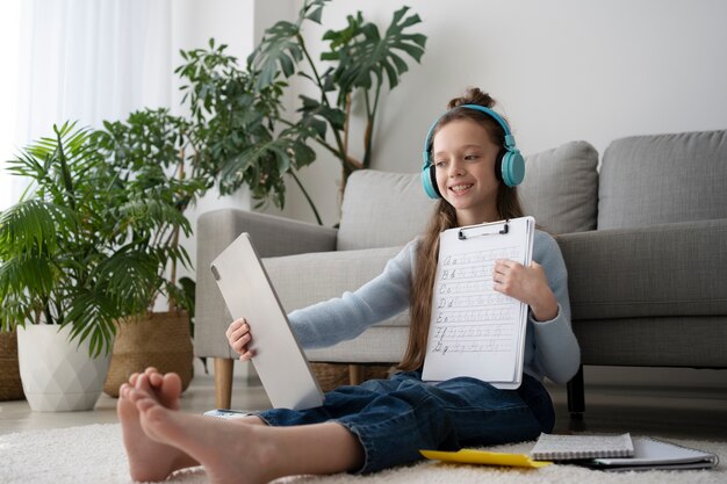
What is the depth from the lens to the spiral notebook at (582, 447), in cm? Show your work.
Edges: (530, 450), (634, 449)
True span parallel to the image plane ≈ 14.6 cm
Apparent span = √((634 − 530)² + (450 − 449)²) = 104 px
Focal length ≈ 800 px
Depth = focal length × true span ÷ apparent span = 800 × 14.6 ÷ 104 = 112.3 cm
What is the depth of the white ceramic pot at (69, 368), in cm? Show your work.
Edges: (18, 362), (110, 362)
True span parallel to the image plane ≈ 27.9 cm
Apparent span = 110 − 18 = 92 px
Depth = focal length × true span ÷ apparent span = 800 × 27.9 ÷ 92 = 242.6 cm
